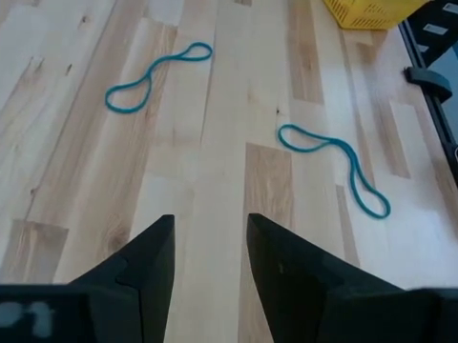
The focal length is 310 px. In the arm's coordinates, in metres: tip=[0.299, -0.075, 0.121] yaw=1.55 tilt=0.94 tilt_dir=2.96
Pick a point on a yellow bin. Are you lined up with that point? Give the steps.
Yellow bin: pixel (361, 14)
Going straight down, the gripper lands at: (161, 299)
Offset right in the picture ≈ 0.241 m
Offset up in the picture ≈ 0.352 m
Picture right, in the arm's axes = (cos(yaw), sin(yaw)) = (cos(1.55), sin(1.55)) = (0.021, 1.000)
Picture up, in the arm's axes = (-sin(yaw), cos(yaw)) = (-1.000, 0.021)
Move = offset right · picture right + offset up · picture up = 0.241 · (0.021, 1.000) + 0.352 · (-1.000, 0.021) = (-0.347, 0.248) m
Goal = tip + move = (0.299, -0.075) + (-0.347, 0.248) = (-0.048, 0.173) m
Distance to move = √((-0.347)² + 0.248²) = 0.427 m
Lined up (within 0.02 m)? 0.427 ≥ 0.02, so no
